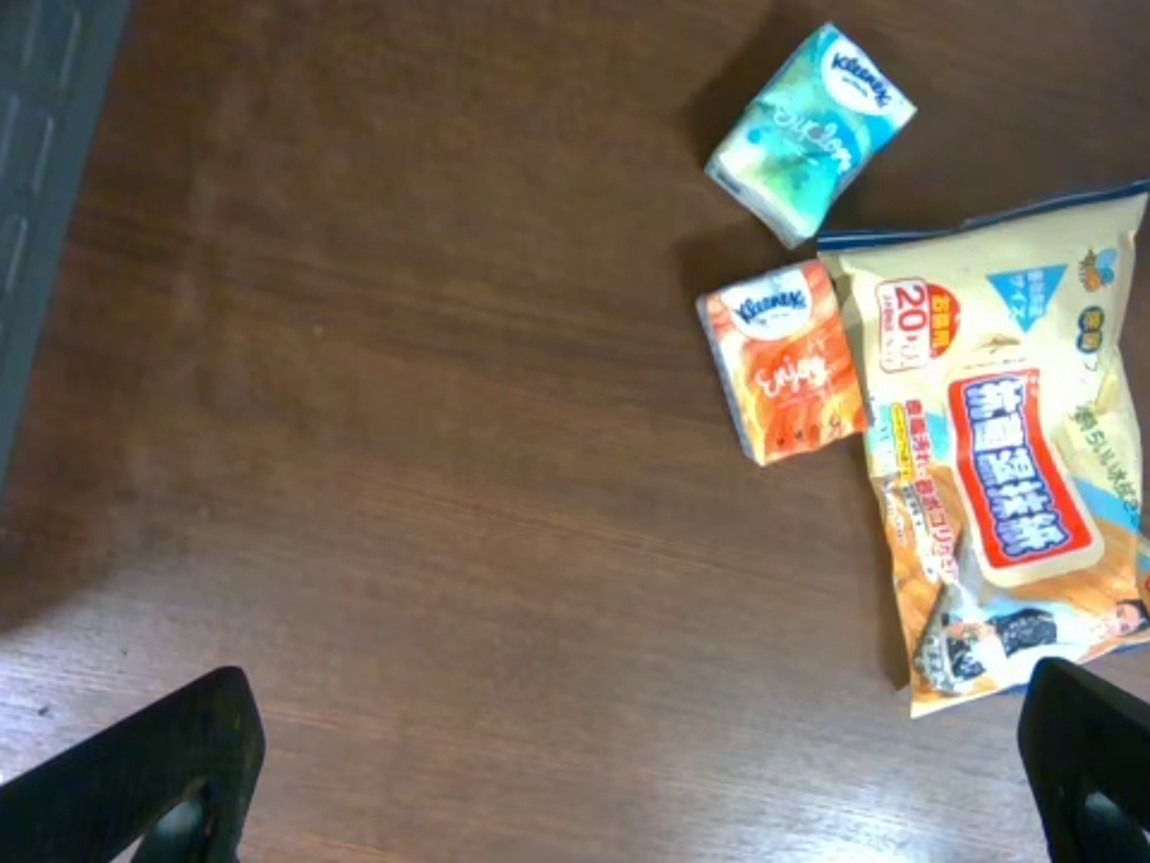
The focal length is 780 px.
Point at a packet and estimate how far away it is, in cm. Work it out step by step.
Location: (827, 111)
Opposite edges: (749, 208), (870, 62)
Size in pixels = sqrt((870 - 749)^2 + (208 - 62)^2) = 190 px
True size: about 7.6 cm
Depth = focal length * true size / size in pixels = 780 * 7.6 / 190 = 31.2 cm
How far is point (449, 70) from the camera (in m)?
0.325
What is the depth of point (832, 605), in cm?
36.0
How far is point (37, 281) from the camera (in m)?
0.299
